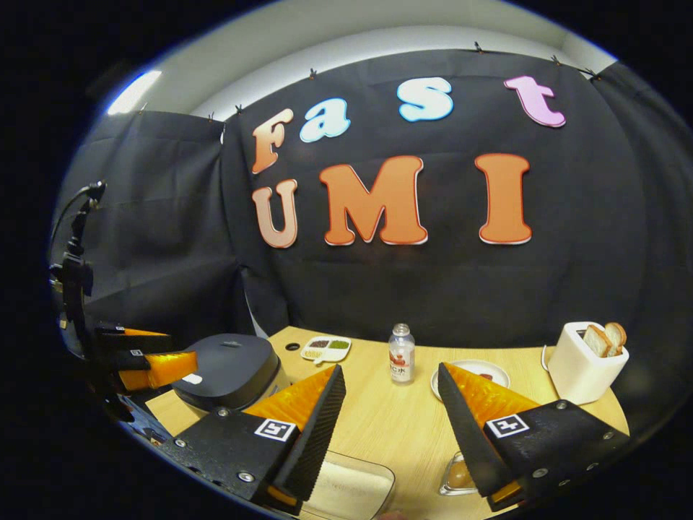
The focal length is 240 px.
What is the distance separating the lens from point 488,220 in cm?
58.8

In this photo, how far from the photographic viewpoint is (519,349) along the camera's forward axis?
1.780ft

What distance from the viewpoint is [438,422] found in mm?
350

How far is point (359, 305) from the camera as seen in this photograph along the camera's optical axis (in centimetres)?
84.6

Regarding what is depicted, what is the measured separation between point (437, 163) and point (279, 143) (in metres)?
0.647

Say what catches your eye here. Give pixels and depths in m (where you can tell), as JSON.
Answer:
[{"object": "rice cooker", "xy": [234, 367], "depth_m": 0.359}, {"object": "clear rice container", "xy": [349, 487]}]

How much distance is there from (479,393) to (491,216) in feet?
2.144

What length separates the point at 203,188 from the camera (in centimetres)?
96.7

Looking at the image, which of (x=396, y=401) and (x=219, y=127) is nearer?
(x=396, y=401)

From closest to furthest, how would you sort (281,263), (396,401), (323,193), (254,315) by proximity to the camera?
(396,401) < (323,193) < (281,263) < (254,315)

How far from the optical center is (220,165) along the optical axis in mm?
999

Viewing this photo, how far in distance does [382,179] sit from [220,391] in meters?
0.758

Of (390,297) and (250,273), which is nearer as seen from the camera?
(390,297)

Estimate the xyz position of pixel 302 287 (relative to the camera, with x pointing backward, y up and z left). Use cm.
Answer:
(-95.4, -12.6, 18.5)

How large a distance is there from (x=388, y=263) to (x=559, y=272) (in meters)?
0.582

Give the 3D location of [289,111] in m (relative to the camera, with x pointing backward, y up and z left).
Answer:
(-0.784, 0.710, 0.278)

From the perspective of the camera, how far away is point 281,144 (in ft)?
2.788

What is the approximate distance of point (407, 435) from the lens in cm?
33.2
